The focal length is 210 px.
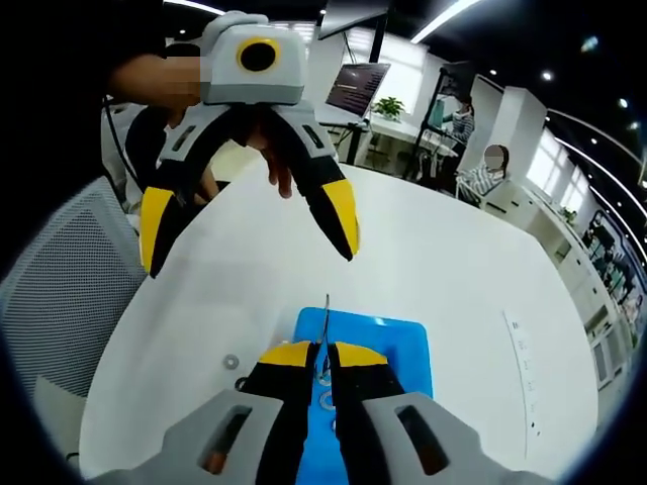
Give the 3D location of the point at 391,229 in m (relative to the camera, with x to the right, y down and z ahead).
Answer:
(0.127, -0.033, 0.392)

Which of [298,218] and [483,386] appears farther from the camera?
[298,218]

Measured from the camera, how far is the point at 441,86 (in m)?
1.204

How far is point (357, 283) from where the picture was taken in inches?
11.06

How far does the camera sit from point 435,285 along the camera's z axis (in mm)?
303

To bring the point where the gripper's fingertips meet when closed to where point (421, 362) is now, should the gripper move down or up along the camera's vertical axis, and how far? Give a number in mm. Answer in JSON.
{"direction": "down", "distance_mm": 44}

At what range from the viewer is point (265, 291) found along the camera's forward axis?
0.245m

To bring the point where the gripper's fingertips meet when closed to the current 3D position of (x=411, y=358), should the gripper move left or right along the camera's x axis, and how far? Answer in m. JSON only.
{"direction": "right", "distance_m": 0.081}

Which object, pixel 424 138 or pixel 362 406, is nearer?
pixel 362 406

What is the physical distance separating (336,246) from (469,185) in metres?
1.928

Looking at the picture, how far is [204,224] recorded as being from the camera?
0.308m

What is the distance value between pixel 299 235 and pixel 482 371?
1.128ft

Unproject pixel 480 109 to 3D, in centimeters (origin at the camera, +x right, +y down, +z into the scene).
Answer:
(294.3, -260.3, 258.2)

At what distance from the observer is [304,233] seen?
0.336m

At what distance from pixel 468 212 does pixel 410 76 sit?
150.42 inches

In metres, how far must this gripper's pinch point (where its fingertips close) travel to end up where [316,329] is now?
0.064

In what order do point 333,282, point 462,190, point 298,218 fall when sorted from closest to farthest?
point 333,282
point 298,218
point 462,190

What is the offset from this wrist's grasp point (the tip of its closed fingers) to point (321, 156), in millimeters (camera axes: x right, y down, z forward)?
(-6, -123, 10)

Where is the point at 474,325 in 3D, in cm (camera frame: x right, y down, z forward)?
(22.8, 12.0, 25.1)

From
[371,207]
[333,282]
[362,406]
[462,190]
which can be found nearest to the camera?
[362,406]

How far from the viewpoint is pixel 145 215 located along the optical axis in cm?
8.6

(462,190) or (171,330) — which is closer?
(171,330)

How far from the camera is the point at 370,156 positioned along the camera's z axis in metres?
2.933

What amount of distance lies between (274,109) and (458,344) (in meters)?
0.335

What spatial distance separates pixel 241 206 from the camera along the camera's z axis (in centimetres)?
36.0

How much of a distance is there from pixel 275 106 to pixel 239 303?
20.3 centimetres

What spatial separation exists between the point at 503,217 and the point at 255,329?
4266mm
